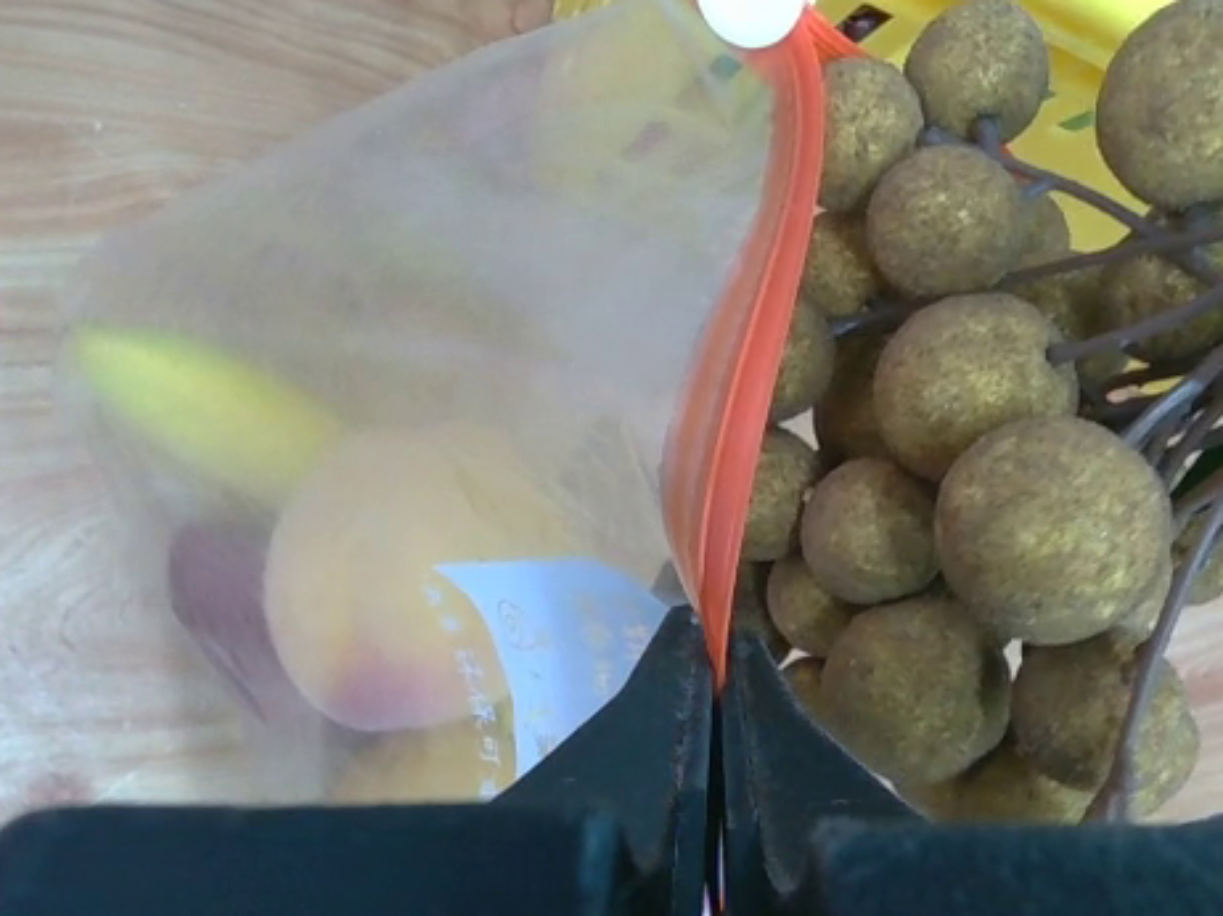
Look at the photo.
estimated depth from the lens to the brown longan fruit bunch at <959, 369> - 13.6 cm
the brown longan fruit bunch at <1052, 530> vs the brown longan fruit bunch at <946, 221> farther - The brown longan fruit bunch at <946, 221>
